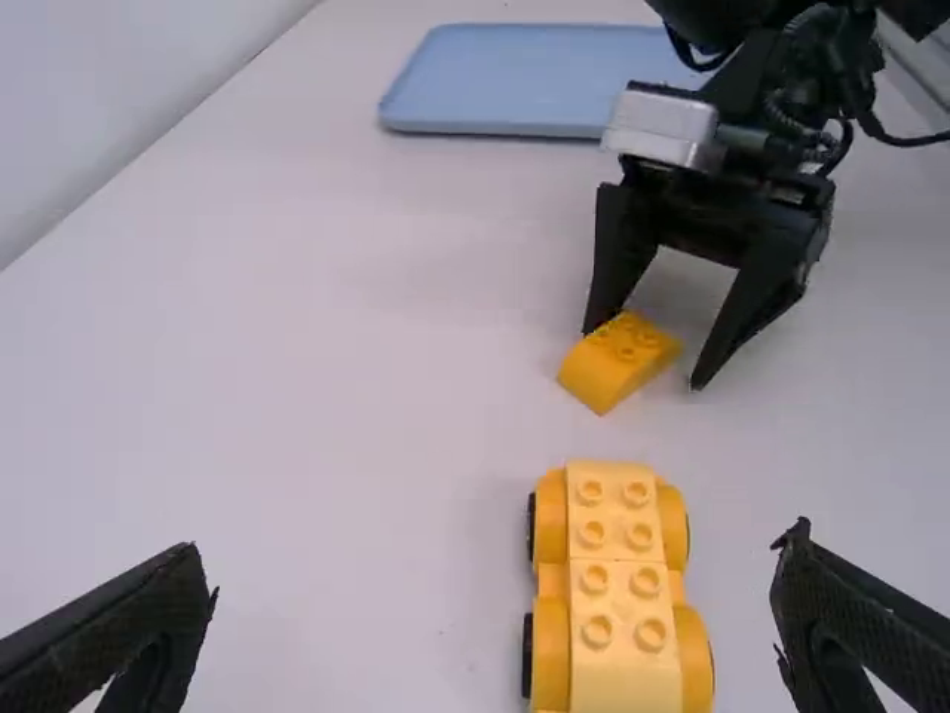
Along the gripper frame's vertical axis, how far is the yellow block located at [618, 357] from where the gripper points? 4.9 centimeters down.
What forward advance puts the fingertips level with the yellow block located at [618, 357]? 18.3 centimeters forward.
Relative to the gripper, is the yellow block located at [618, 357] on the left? No
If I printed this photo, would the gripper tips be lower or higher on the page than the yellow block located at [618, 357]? Lower.
